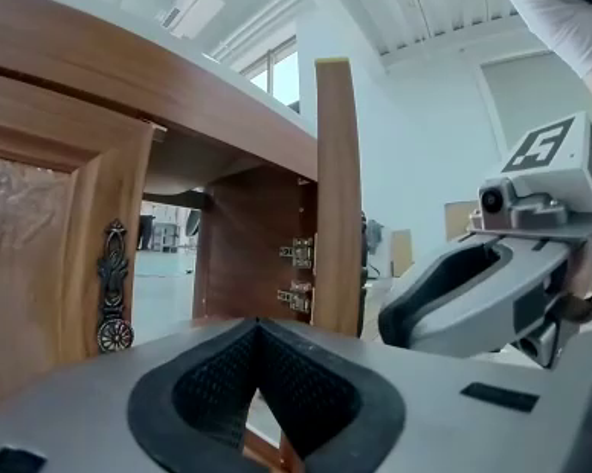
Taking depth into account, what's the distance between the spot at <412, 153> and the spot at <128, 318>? ~122 inches
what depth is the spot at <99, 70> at ~4 inches
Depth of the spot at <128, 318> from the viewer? ~6 inches
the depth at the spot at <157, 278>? ~65 inches
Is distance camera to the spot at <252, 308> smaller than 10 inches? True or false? False
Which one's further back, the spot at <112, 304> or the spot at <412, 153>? The spot at <412, 153>
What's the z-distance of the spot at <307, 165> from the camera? ~14 inches
